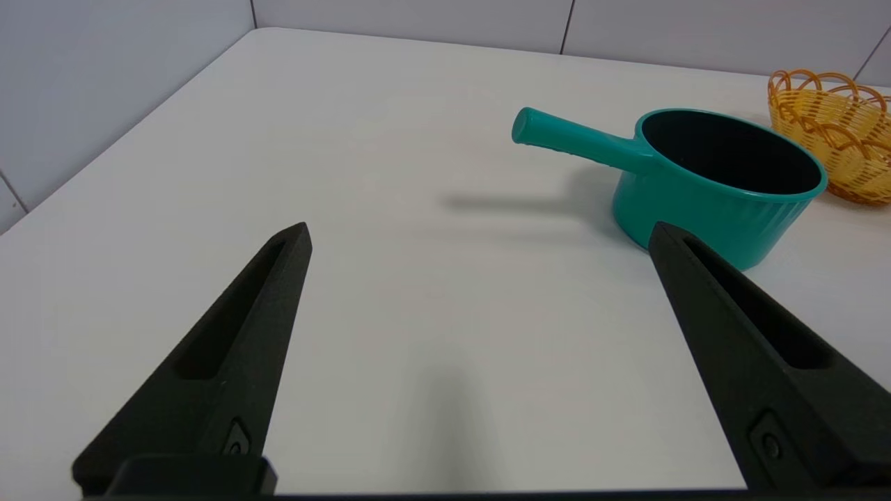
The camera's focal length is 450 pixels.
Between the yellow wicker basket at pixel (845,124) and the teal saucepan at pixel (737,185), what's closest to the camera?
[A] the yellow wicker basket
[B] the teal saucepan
B
